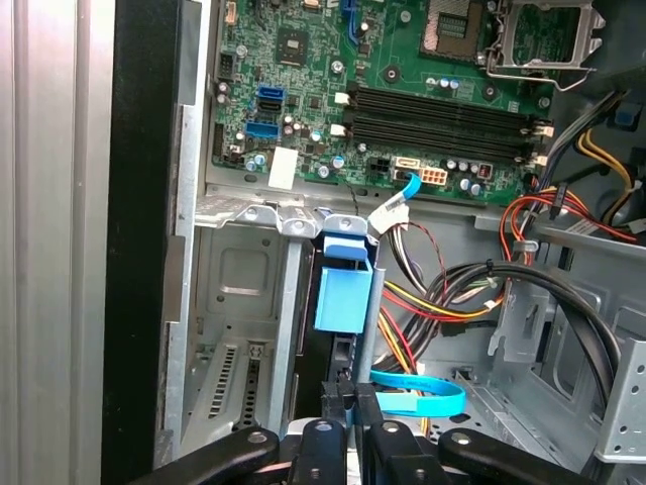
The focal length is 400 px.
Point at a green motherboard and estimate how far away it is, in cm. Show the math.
Pixel: (364, 76)
Opposite edges: (218, 69), (549, 110)
Apparent size = √((549 - 218)² + (110 - 69)²) = 334 px
Actual size ≈ 24.6 cm
Distance = focal length × actual size / apparent size = 400 × 24.6 / 334 = 29.5 cm
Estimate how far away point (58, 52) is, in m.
0.28
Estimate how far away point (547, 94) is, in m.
0.30
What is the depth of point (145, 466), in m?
0.15
